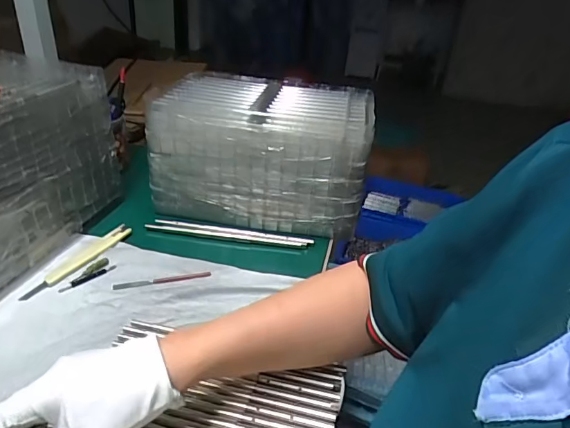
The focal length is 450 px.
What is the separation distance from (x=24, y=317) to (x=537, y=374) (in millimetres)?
446

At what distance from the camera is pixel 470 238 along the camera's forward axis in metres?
0.274

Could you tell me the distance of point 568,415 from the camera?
0.547 ft

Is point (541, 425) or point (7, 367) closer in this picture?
point (541, 425)

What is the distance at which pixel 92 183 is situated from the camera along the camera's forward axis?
560 mm

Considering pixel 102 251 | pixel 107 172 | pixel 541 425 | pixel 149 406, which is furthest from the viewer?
pixel 107 172

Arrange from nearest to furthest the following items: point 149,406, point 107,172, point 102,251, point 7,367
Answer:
point 149,406 < point 7,367 < point 102,251 < point 107,172

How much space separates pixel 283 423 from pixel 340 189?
0.938 feet

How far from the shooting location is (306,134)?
53.6 cm

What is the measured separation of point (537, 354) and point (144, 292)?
1.287 ft

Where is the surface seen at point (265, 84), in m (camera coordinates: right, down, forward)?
(-0.028, -0.186, 0.650)

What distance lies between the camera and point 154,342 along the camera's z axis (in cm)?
32.0

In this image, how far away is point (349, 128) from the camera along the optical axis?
0.542m

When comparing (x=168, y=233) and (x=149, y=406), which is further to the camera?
(x=168, y=233)

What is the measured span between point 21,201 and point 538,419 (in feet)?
1.563

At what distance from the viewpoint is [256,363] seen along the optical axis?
0.351 m

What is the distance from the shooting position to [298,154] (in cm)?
54.5

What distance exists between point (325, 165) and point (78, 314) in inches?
12.55

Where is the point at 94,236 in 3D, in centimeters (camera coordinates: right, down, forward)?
(-23.9, 2.8, 55.6)

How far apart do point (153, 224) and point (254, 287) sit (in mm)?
179

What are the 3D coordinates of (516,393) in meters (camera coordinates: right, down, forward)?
(0.090, 0.070, 0.178)

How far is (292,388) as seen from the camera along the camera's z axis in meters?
0.394
